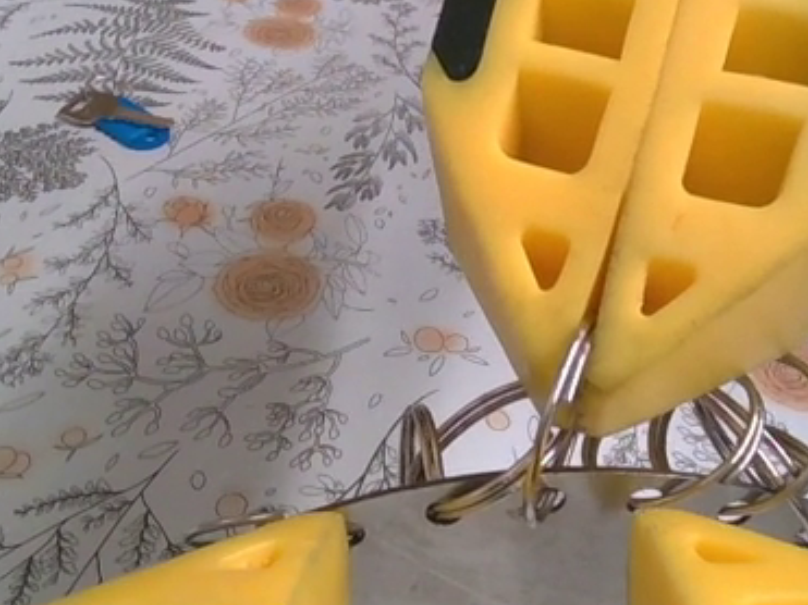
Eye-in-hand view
With pixel x growing to the right, is the gripper's x-coordinate larger or smaller than the blue-tagged key @ (118, 120)'s in the camera image?
Answer:
larger
With a horizontal ruler's zero at the left edge of the photo, which has the larger reading, the flat silver key @ (488, 560) or the blue-tagged key @ (118, 120)?
Answer:
the flat silver key
Reading the picture upward from its lower edge, which comes last, the blue-tagged key @ (118, 120) or the flat silver key @ (488, 560)?
Answer:
the blue-tagged key
